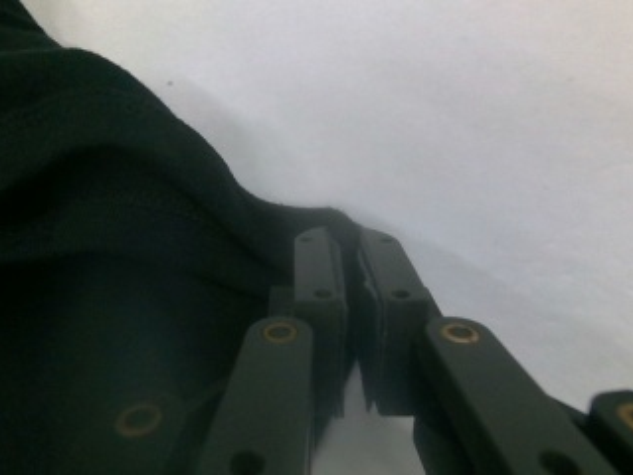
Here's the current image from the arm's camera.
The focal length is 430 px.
1. What's the range from the camera to the spot at x=8, y=353?
About 4.9 inches
2. Find the distance between the spot at x=333, y=135 and the spot at x=8, y=353.
About 4.7 inches
3. How far from the camera would you say the cloth at x=34, y=198 is?
About 4.8 inches
4. Do you think the spot at x=333, y=135 or the spot at x=167, y=380 is closer to the camera?
The spot at x=167, y=380
5. how far is it the cloth at x=34, y=198 to the spot at x=471, y=238
About 5.0 inches
6. What's the camera's distance to the spot at x=34, y=309?
About 4.9 inches
7. Depth of the spot at x=347, y=258 from the viewer?
About 4.2 inches
